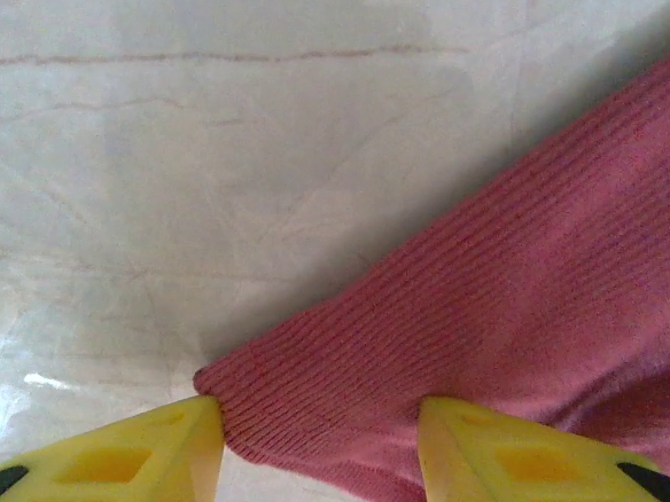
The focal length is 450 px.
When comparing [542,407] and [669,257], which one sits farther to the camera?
[542,407]

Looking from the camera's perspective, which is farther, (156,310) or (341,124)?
(156,310)

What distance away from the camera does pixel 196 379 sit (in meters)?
0.09

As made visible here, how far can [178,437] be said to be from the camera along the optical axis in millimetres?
71

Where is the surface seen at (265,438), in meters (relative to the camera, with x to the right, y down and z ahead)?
(-0.015, 0.040, 0.096)

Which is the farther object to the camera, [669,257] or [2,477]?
[669,257]

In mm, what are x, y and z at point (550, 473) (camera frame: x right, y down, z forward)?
(34, 35, 71)

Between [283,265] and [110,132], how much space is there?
0.04 meters

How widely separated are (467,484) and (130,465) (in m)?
0.05

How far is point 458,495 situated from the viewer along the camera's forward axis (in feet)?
0.23

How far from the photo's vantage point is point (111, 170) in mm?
64

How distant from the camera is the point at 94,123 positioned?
59mm

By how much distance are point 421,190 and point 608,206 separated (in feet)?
0.10

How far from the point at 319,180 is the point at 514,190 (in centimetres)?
3.0

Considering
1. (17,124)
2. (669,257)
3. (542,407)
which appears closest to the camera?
(17,124)

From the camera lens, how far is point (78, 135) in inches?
2.38

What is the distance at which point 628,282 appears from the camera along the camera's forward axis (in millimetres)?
82

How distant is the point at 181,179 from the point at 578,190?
6.1 centimetres

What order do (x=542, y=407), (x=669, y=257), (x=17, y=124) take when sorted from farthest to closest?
(x=542, y=407)
(x=669, y=257)
(x=17, y=124)

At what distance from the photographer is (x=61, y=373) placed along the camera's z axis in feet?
0.31

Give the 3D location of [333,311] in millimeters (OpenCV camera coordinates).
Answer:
(0, 11, 83)

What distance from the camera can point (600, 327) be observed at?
3.45 inches
